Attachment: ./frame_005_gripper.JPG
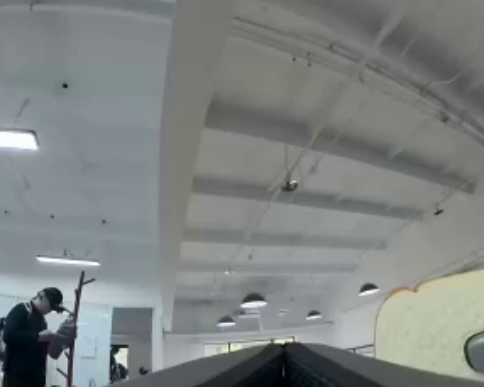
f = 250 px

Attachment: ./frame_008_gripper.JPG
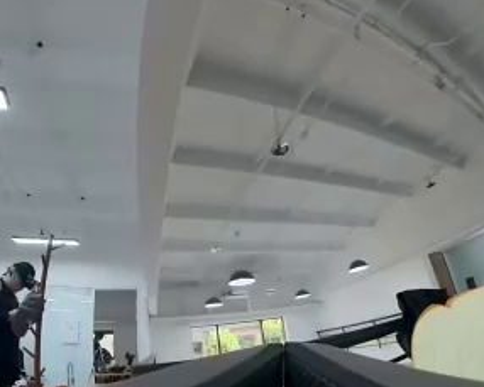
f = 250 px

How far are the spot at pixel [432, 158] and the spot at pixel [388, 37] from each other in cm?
314 cm.

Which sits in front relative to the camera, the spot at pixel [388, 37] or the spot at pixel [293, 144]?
The spot at pixel [388, 37].

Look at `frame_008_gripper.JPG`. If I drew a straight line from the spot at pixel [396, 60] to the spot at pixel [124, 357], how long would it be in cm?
696 cm.

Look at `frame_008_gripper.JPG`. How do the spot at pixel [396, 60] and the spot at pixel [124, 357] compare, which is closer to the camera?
The spot at pixel [396, 60].

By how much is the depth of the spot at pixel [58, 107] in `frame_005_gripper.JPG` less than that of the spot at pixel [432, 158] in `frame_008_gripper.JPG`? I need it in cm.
132 cm.

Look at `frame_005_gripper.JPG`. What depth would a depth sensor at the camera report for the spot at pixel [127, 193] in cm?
433 cm.

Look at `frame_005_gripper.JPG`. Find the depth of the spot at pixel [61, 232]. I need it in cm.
512 cm.

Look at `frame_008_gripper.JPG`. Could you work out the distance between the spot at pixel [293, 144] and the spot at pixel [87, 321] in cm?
539 cm.

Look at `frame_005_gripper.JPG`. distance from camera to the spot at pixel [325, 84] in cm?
282 cm.

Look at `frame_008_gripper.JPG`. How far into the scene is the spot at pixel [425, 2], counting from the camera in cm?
189 cm.

